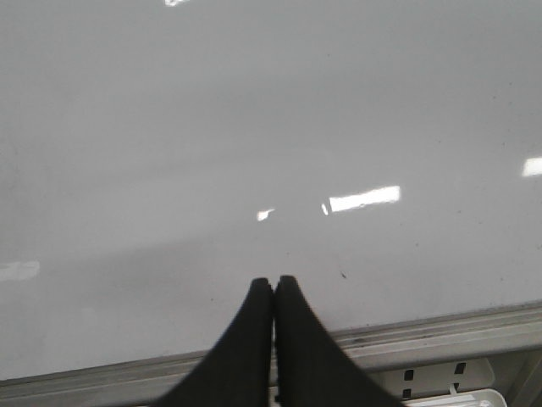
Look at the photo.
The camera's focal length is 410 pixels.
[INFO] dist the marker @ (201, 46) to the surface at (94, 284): No marker in this image
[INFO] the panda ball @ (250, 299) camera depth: No panda ball in view
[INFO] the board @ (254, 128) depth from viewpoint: 7.8 inches
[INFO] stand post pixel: No stand post in this image
